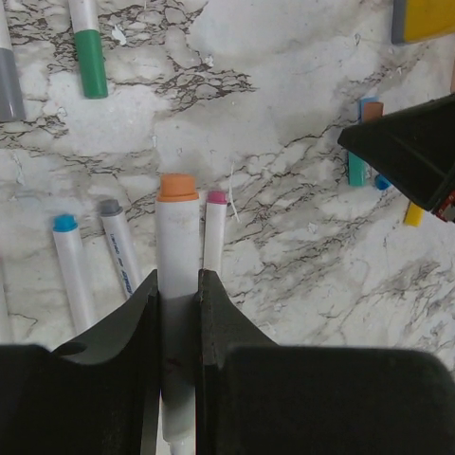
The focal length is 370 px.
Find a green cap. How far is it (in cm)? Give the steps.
Position in the image: (88, 45)
Edge pixels: (80, 66), (104, 62)
Apparent size = sqrt((104 - 80)^2 + (66 - 62)^2) = 24 px
Real size: about 1.1 cm
Depth = focal length * real size / apparent size = 370 * 1.1 / 24 = 17.0 cm
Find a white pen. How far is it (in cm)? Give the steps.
Position in the image: (116, 227)
Edge pixels: (110, 250), (132, 244)
Apparent size = sqrt((132 - 110)^2 + (250 - 244)^2) = 23 px
Real size: about 1.3 cm
Depth = focal length * real size / apparent size = 370 * 1.3 / 23 = 20.9 cm
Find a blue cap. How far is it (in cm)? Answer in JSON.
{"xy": [65, 223], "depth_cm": 19.2}
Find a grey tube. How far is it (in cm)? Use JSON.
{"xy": [0, 62], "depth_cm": 16.2}
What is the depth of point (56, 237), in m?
0.19
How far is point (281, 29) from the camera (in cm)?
24.1
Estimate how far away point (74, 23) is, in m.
0.18
